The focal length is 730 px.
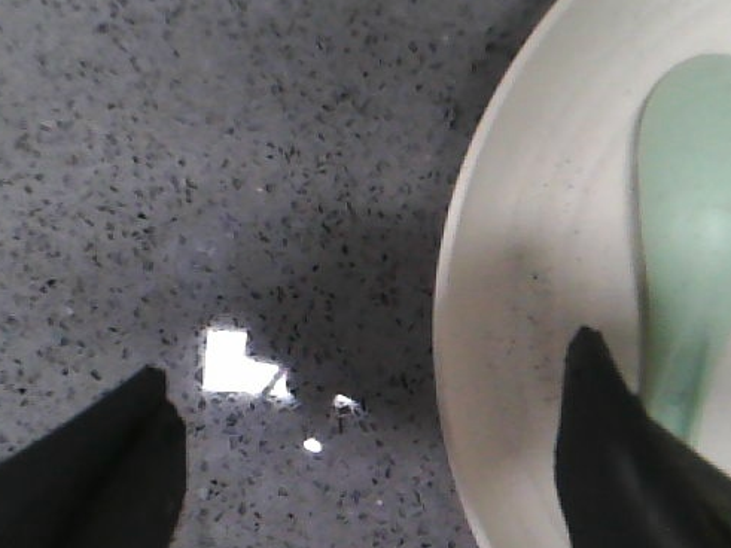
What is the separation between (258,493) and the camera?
0.197m

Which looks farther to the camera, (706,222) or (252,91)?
(252,91)

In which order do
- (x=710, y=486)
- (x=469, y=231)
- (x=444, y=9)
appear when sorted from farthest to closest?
(x=444, y=9) > (x=469, y=231) > (x=710, y=486)

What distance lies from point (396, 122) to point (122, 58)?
7.5cm

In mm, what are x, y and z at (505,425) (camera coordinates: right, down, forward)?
(34, 37, 179)

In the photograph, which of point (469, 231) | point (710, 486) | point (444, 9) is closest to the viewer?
point (710, 486)

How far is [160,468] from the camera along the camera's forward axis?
10.6cm

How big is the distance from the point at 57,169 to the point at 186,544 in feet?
0.348

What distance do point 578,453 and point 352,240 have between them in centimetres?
9.6

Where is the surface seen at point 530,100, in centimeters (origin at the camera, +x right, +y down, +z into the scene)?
(3.8, -3.9, 16.5)

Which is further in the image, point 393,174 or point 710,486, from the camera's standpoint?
point 393,174

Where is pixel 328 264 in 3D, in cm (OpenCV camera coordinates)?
(-1.0, -0.3, 19.3)

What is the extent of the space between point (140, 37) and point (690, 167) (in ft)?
0.467

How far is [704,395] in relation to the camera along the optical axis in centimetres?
18.4

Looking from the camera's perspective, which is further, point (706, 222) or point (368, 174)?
point (368, 174)

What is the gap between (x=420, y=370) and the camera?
0.192 m

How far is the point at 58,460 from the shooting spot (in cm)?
8.6

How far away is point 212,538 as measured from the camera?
19.8 cm

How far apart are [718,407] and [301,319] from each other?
0.109 metres

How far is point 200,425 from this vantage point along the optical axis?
197mm

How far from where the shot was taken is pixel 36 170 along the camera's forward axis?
199 millimetres

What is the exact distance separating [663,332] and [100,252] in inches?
5.78

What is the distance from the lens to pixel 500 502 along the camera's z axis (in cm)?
17.0
